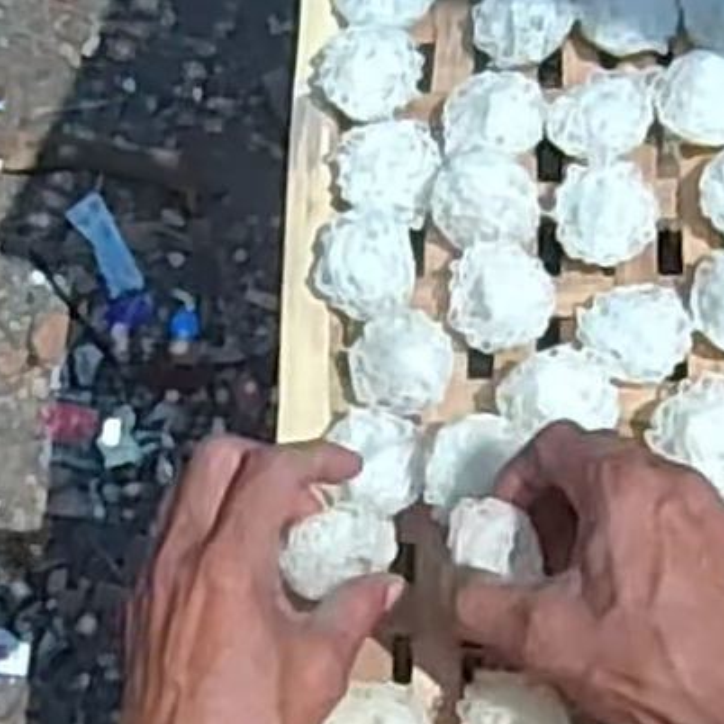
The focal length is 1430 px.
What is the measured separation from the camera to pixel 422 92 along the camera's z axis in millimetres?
659

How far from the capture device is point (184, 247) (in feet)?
4.612

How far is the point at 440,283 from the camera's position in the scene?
63.2cm

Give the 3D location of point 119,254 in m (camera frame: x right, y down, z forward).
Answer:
(-0.240, -0.107, 1.403)

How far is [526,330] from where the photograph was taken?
60.9 cm

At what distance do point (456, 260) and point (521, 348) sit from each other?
0.163 ft

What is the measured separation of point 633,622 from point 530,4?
0.301 m

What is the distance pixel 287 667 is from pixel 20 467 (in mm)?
918

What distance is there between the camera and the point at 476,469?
57.7 centimetres

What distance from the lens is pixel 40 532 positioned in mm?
1340

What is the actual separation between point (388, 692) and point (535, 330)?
0.525 ft

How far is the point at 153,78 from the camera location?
144.6 cm

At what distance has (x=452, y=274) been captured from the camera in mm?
624

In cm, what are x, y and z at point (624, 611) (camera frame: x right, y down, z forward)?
(8.2, 7.8, 45.9)

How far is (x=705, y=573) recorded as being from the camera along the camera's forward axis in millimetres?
460

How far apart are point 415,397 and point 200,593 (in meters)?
0.158

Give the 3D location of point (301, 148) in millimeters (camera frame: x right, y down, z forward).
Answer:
(-28, -100, 661)

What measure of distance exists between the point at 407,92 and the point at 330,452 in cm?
20.3
